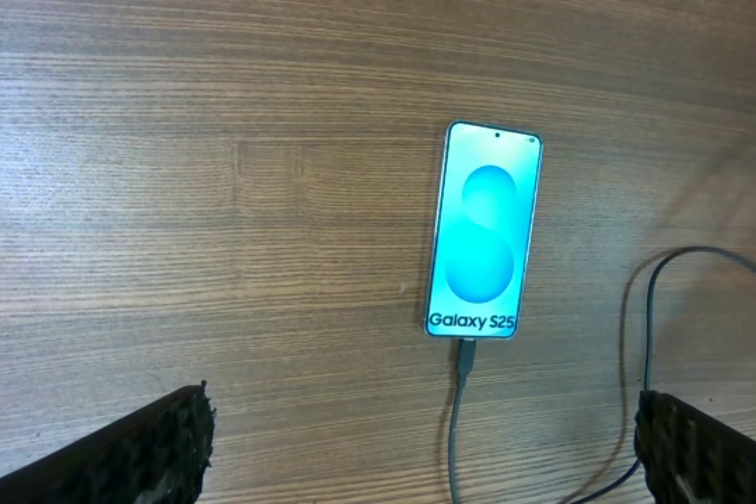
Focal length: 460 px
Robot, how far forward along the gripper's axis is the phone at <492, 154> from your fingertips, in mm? 235 mm
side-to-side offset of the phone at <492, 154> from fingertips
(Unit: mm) Right by 41 mm
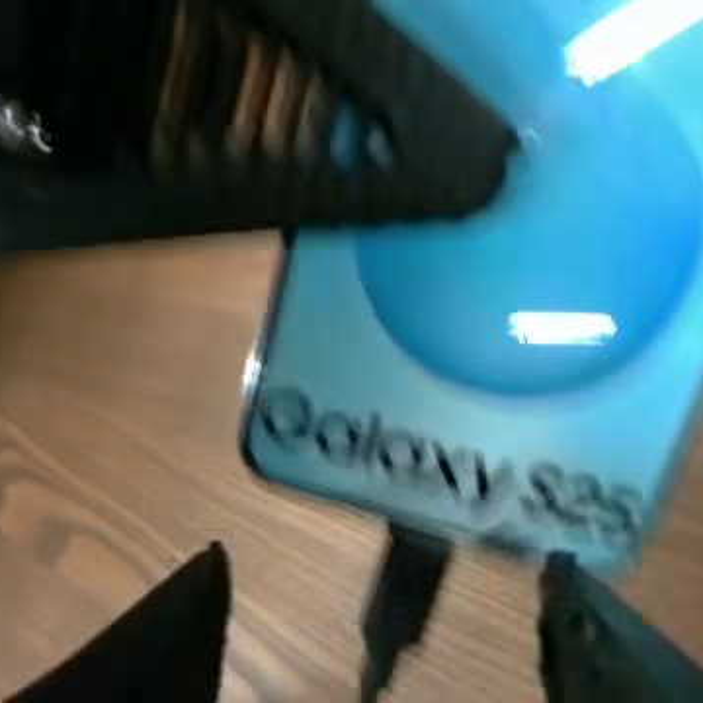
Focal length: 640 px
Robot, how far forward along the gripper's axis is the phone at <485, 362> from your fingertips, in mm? 19 mm
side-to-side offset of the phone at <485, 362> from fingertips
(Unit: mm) Right by 16 mm
